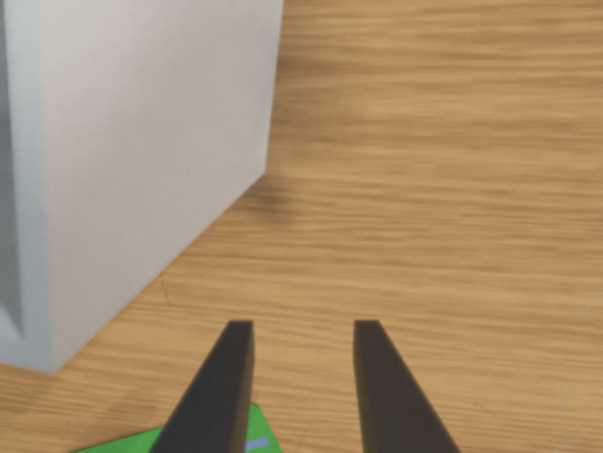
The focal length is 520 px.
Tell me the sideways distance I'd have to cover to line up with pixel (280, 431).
Just about 7 millimeters to the left.
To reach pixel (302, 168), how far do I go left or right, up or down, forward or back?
0 millimeters to the left, 26 millimeters up and 34 millimeters forward.
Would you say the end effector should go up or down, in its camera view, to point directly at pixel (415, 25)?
Up from the camera's view.
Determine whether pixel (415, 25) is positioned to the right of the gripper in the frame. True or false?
True
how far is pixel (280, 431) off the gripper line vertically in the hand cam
Roughly 55 millimeters down.
